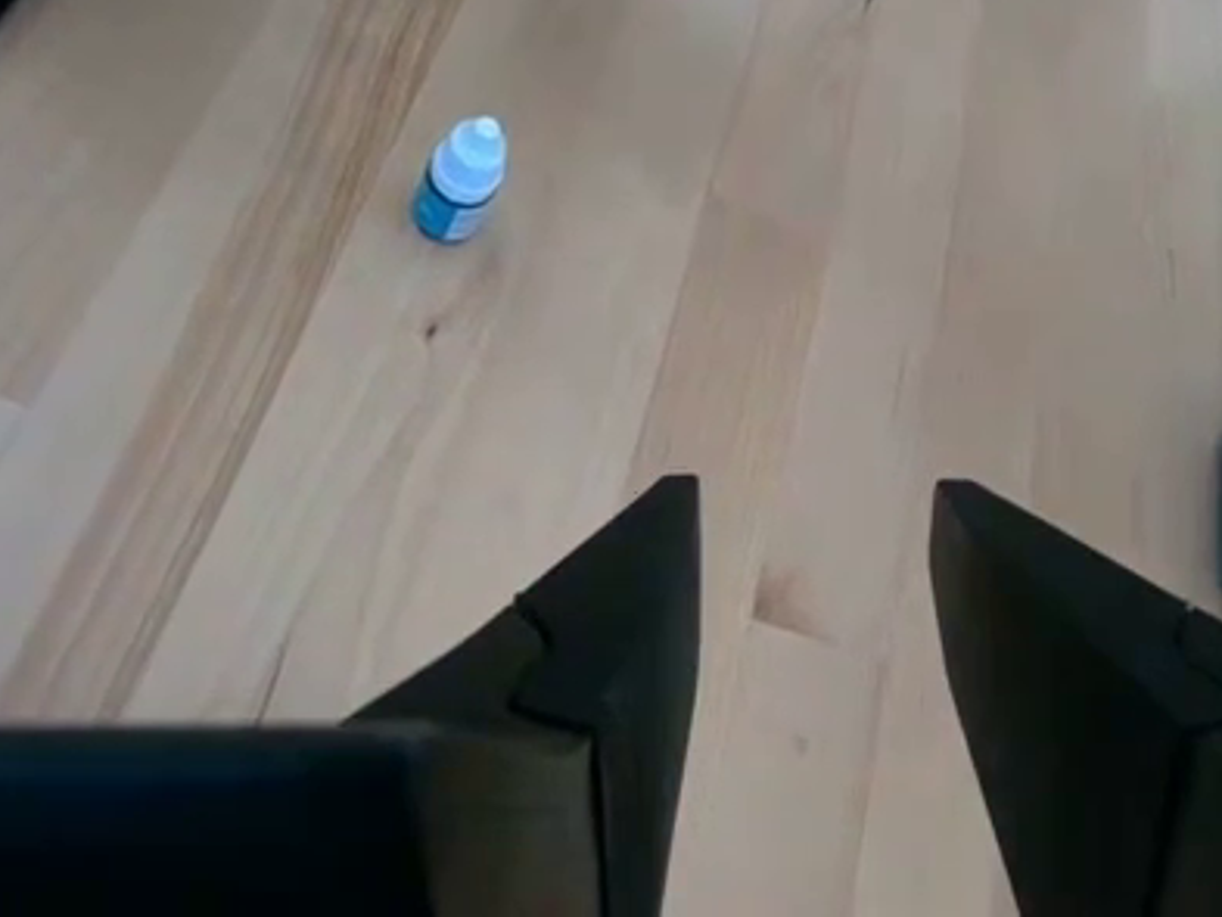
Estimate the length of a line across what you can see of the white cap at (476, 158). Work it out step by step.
Actual size ≈ 2.2 cm
Edges: (442, 193), (501, 134)
Apparent size = sqrt((501 - 442)^2 + (193 - 134)^2) = 83 px
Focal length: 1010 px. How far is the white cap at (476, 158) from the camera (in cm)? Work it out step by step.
Distance = focal length * actual size / apparent size = 1010 * 2.2 / 83 = 26.8 cm
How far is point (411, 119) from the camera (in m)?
0.294
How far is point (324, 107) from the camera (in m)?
0.284
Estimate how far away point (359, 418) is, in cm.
25.9
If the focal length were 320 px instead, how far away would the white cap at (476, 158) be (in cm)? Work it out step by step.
Distance = focal length * actual size / apparent size = 320 * 2.2 / 83 = 8.5 cm
